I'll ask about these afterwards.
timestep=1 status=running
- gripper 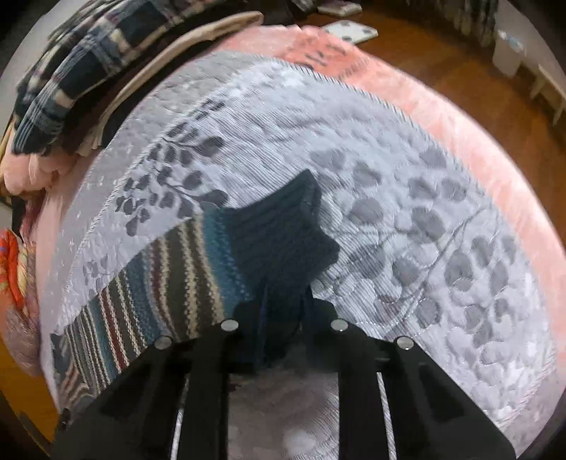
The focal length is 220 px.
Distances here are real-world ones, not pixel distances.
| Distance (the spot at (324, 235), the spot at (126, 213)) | 21.7 cm |
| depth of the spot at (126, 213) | 20.1 cm |
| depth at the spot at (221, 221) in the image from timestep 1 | 15.1 cm |
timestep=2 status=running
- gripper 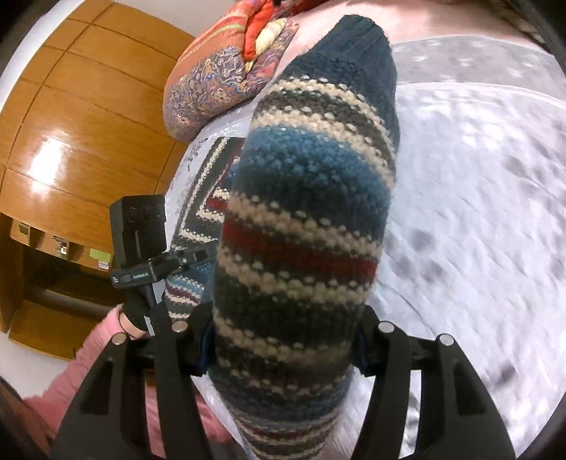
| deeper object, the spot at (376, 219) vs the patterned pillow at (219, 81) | the patterned pillow at (219, 81) |
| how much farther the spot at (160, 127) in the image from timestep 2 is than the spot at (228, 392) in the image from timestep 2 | 131.1 cm |
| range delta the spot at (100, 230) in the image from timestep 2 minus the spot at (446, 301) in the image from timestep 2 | 111.5 cm |
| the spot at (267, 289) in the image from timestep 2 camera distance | 7.0 cm |
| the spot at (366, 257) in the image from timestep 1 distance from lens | 12.2 cm |
